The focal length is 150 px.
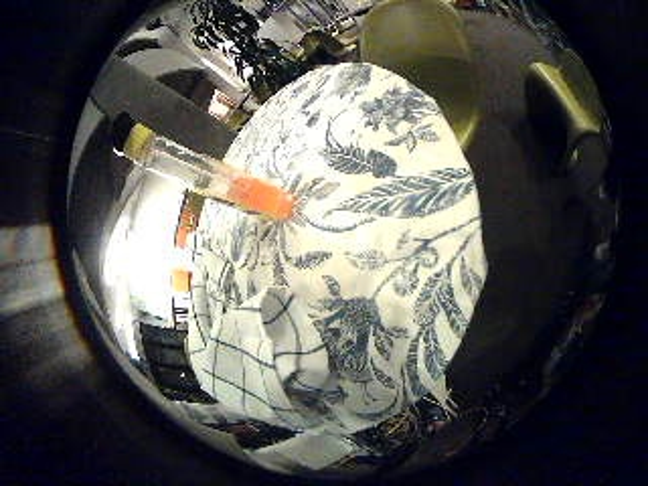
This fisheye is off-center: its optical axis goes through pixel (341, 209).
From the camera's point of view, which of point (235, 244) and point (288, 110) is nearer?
point (235, 244)

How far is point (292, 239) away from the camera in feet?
0.528

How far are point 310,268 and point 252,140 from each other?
419mm

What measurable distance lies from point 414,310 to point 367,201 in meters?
0.090

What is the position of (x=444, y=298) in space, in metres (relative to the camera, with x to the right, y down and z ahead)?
(0.063, 0.061, 0.075)

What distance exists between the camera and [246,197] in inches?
5.10

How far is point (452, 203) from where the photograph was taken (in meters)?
0.092

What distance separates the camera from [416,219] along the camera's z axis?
102 mm

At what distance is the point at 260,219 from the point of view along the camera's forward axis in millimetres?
212

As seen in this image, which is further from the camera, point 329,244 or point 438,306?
point 329,244

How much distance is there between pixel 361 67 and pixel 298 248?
30.6 cm

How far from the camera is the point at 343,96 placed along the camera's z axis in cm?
20.5

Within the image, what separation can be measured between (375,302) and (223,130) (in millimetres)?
1998

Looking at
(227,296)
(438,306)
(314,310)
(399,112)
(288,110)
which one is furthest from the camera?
(288,110)

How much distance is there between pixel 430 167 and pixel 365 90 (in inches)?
6.10

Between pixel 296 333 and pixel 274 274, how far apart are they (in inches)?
2.81

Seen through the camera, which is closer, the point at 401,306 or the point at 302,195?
the point at 401,306

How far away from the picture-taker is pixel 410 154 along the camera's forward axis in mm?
120

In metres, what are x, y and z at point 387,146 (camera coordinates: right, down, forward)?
(0.040, -0.052, 0.135)

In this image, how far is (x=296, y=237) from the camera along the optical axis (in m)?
0.158

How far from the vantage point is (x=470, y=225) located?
0.265 feet

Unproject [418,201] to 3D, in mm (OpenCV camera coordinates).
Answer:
(54, -1, 106)

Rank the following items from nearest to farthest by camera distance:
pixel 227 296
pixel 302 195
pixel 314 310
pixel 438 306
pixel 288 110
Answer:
pixel 438 306 → pixel 314 310 → pixel 302 195 → pixel 227 296 → pixel 288 110
